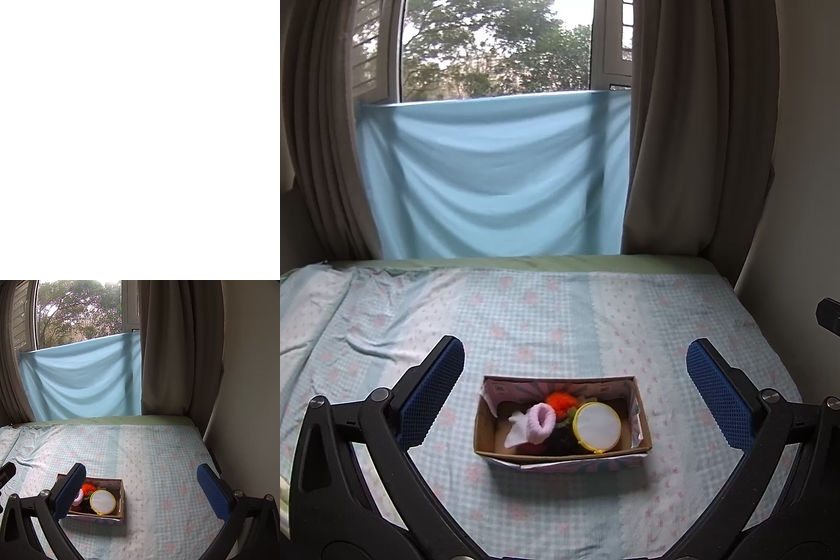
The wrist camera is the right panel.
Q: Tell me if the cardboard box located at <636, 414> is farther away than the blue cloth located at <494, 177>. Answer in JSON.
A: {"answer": false}
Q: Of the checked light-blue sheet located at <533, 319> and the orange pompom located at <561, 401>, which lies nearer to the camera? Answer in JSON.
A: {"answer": "orange pompom"}
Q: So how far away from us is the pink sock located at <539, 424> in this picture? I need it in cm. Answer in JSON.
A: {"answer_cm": 43.1}
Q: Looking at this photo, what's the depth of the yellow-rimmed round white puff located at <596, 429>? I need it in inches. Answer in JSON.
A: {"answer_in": 17.8}
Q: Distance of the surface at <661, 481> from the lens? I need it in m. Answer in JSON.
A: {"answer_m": 0.393}
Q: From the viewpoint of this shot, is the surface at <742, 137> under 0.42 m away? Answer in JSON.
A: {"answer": false}
